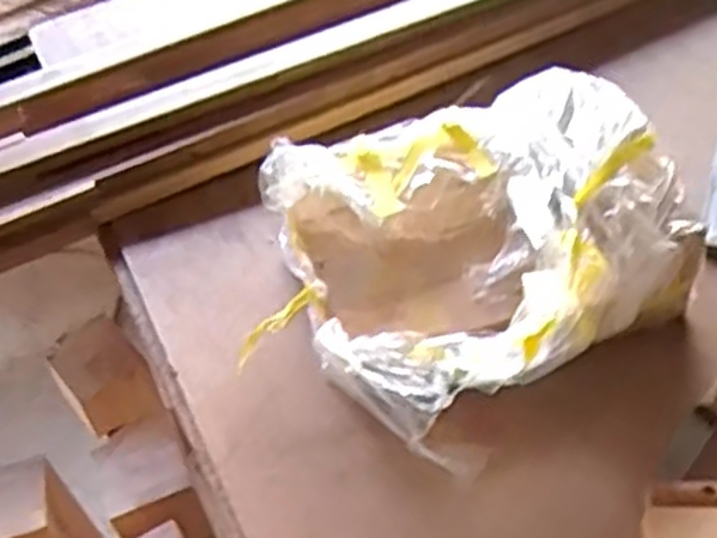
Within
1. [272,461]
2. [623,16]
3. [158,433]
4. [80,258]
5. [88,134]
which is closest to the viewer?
[272,461]

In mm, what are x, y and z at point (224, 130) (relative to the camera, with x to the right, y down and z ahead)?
(-147, -152, 1004)

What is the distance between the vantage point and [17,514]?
0.856 metres

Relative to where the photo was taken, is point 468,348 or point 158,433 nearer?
point 468,348

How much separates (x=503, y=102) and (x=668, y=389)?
299 mm

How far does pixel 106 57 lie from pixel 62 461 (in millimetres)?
788

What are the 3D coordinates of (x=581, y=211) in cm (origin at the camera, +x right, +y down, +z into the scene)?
(18.2, -4.7, 75.7)

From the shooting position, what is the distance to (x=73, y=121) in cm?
101.2

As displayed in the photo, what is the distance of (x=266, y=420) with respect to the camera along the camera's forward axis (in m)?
0.788

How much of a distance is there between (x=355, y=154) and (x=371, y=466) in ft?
0.986

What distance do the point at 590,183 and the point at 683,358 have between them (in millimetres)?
169

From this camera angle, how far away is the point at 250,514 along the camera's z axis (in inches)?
28.88

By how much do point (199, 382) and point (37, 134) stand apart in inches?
14.48

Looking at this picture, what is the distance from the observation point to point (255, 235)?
94.1 centimetres

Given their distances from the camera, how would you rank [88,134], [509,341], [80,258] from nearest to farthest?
[509,341] → [88,134] → [80,258]

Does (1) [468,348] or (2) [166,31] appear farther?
(2) [166,31]

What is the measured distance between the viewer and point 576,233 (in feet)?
2.380

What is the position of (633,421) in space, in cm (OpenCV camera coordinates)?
(21.9, 12.2, 74.2)

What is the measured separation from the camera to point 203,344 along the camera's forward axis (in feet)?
2.795

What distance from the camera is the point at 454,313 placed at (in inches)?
31.07

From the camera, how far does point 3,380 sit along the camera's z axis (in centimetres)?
187.8

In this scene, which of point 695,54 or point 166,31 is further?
point 166,31

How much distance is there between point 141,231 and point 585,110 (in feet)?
1.555
